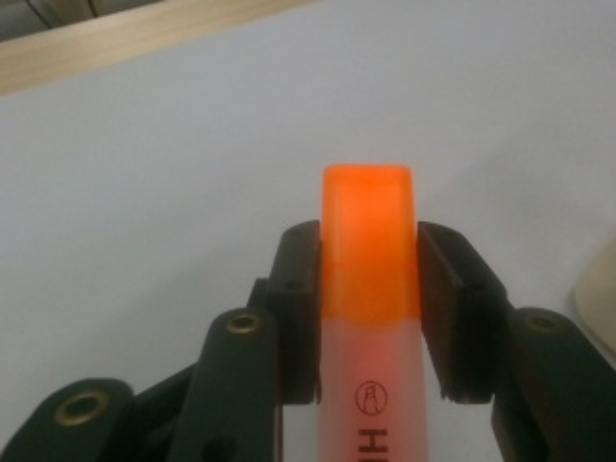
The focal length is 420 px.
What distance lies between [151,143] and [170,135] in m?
0.01

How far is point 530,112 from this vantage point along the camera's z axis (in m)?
0.26

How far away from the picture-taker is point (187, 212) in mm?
207

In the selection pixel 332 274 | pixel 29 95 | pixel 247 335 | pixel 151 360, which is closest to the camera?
pixel 247 335

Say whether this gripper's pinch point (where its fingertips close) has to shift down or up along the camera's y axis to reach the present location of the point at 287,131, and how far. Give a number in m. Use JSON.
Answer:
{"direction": "up", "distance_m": 0.065}

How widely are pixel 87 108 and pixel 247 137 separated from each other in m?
0.10

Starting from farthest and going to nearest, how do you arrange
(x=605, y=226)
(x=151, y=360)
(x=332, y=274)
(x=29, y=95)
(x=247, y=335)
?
(x=29, y=95), (x=605, y=226), (x=151, y=360), (x=332, y=274), (x=247, y=335)

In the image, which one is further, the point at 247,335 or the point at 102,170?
the point at 102,170

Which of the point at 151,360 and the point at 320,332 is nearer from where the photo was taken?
the point at 320,332

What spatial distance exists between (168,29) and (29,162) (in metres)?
0.18

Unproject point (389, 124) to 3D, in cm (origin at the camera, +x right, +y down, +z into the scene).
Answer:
(5.0, -6.4, 25.0)

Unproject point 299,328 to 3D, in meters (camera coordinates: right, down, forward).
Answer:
(-0.001, 0.017, 0.075)

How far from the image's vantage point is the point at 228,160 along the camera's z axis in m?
0.23

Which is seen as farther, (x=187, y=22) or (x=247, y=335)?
(x=187, y=22)

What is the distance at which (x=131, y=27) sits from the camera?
0.34 metres

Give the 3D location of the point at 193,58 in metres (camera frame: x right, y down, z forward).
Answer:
(-0.076, -0.115, 0.283)

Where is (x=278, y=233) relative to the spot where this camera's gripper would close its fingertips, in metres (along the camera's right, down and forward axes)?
(-0.030, -0.006, 0.089)

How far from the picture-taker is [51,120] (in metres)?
0.24

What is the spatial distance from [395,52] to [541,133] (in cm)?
11.5

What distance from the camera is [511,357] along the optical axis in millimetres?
66

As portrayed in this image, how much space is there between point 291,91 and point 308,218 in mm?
101

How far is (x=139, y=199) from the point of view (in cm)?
21.1

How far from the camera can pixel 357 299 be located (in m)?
0.09

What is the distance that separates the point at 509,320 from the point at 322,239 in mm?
44

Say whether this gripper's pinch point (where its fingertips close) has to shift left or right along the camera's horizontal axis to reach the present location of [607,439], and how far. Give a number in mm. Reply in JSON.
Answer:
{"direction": "right", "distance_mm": 18}

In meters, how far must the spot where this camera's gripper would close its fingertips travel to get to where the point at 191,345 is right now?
0.09

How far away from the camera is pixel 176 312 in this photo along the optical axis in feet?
0.58
